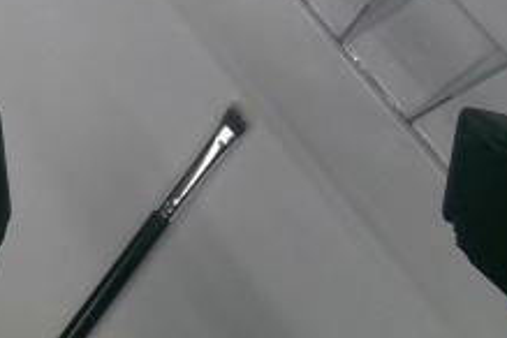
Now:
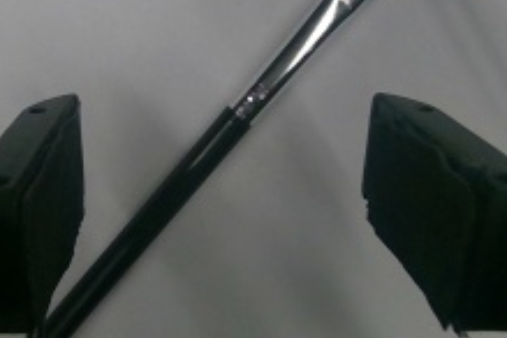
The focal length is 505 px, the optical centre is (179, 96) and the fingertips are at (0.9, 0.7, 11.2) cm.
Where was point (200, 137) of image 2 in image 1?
[135, 233]
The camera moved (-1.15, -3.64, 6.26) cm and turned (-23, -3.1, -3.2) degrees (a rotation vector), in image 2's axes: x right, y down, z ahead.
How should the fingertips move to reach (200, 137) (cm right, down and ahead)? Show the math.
Match in image 1: (135, 233)
Lens distortion: small
Without the rotation = (135, 233) rotated by (23, 3.1, 3.2) degrees = (162, 25)
Disparity in y = 25 - 137 = -112 px
Pixels from centre = 25 - 96 = -71 px
Depth = (focal length * move down - pixels from centre * move ahead) / disparity = (505 * (-3.64) - (-71) * 6.26) / (-112) = (-1838.2 - (-444.46)) / (-112) = -1393.74 / (-112) = 12.4 cm
Right of the camera = (x - centre x) * depth / focal length = (200 - 179) * 12.4 / 505 = 0.5 cm
Down from the camera = (y - centre y) * depth / focal length = (137 - 96) * 12.4 / 505 = 1.0 cm
From the fingertips = (right, down, depth) - fingertips = (0.5, 1.0, 12.4) - (0.9, 0.7, 11.2) = (-0.4, 0.3, 1.2) cm
If I closed now, would that point be between the fingertips? maybe
